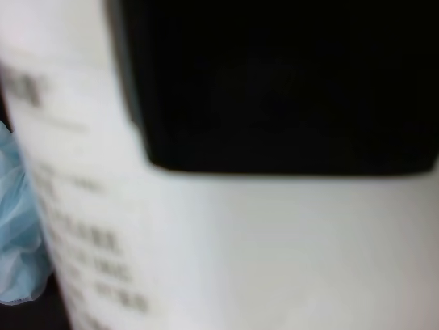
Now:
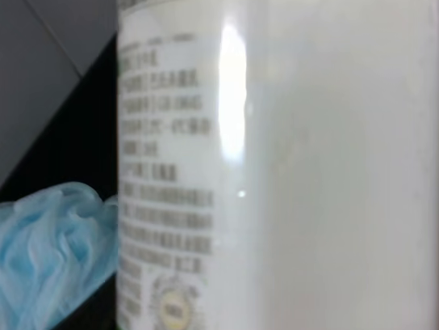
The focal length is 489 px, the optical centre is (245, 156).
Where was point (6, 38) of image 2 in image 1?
out of view
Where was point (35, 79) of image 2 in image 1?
out of view
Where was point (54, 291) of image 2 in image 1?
out of view
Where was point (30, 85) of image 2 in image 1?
out of view
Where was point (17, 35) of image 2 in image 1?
out of view
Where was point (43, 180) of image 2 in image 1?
out of view
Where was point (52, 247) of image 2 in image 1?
out of view
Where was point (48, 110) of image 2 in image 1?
out of view
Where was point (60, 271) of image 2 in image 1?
out of view
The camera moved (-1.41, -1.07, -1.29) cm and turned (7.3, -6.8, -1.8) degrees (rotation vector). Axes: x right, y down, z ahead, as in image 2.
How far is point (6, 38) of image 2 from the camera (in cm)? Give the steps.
In image 1: out of view, so can't triangulate
Depth by eye ~ 57.5 cm
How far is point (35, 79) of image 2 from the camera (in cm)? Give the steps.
In image 1: out of view, so can't triangulate
Depth by eye ~ 57.6 cm
